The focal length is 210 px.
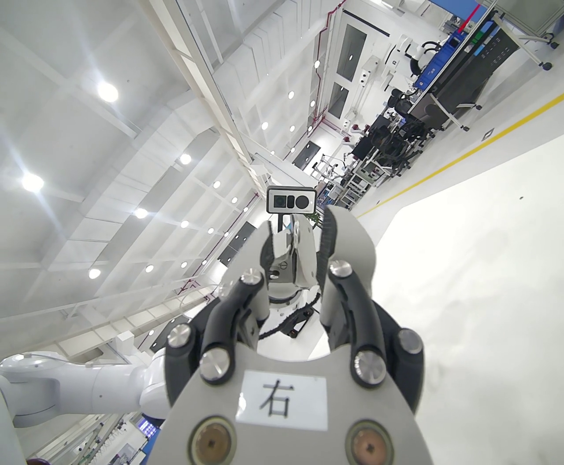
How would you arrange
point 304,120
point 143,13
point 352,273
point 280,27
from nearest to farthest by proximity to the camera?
point 352,273 → point 143,13 → point 280,27 → point 304,120

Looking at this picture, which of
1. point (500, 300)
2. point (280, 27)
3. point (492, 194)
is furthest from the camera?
point (280, 27)

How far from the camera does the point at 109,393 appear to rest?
32.8cm

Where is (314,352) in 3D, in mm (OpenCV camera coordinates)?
(101, 378, 602)

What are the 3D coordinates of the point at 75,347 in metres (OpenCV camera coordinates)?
(-4.129, 2.531, 3.904)

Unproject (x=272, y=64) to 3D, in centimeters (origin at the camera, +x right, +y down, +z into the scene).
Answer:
(-14.2, -323.8, 423.2)

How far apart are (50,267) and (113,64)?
3.239 m

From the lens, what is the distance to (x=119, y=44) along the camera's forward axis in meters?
2.367

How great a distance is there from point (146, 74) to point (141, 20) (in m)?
0.636

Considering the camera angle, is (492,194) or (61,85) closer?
(492,194)

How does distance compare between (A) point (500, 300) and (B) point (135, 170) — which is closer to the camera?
(A) point (500, 300)

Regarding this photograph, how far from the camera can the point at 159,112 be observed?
3.260 m

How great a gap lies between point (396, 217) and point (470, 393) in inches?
21.06

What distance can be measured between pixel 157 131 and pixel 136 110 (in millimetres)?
379

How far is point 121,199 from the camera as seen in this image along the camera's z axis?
136.59 inches

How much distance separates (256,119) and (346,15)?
3.273 m

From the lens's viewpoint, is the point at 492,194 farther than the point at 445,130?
No

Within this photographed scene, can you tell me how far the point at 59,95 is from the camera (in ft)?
7.312

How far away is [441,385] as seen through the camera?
210 mm

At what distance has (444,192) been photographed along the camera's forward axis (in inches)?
17.95

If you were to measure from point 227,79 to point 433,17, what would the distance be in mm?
4187

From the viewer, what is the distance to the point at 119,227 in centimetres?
377.9

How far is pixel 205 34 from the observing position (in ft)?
9.776
